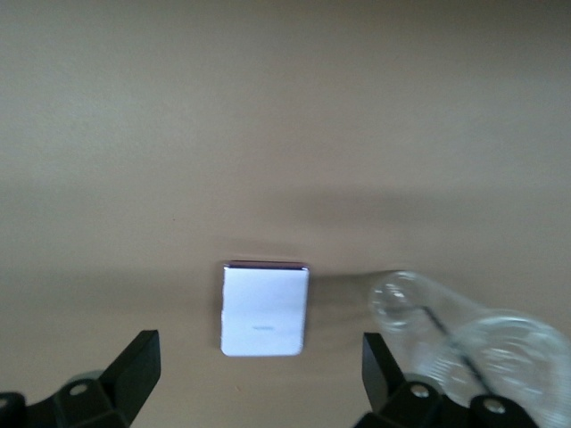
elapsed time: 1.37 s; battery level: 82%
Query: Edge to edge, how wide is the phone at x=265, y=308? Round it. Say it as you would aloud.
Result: Eight centimetres
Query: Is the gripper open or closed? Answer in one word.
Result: Open
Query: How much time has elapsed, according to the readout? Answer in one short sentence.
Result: The elapsed time is 1.37 s.
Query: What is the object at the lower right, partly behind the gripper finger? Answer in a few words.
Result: A clear, see-through container
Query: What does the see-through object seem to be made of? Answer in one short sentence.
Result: It seems to be made of clear plastic or glass.
